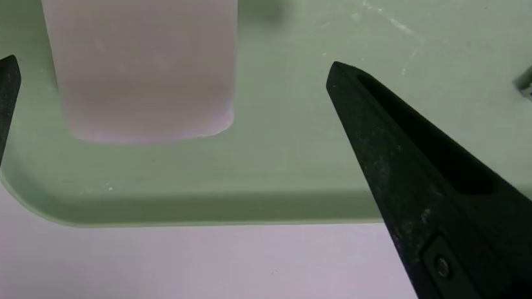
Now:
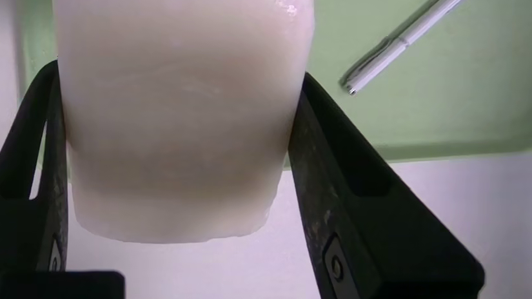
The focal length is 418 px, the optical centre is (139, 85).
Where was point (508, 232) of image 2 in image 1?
out of view
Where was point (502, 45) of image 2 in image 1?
out of view
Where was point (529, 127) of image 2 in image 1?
out of view
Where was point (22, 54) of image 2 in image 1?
out of view
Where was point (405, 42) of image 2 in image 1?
out of view
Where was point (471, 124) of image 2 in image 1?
out of view
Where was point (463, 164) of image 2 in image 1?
out of view
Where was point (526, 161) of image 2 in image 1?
out of view
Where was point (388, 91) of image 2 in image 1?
out of view
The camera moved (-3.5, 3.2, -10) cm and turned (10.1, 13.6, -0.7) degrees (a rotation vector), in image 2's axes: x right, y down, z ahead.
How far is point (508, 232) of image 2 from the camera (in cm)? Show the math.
Match in image 1: out of view, so can't triangulate
Depth by eye ~ 34.5 cm
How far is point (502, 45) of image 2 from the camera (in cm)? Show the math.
Match in image 1: out of view, so can't triangulate
Depth by eye ~ 29.2 cm
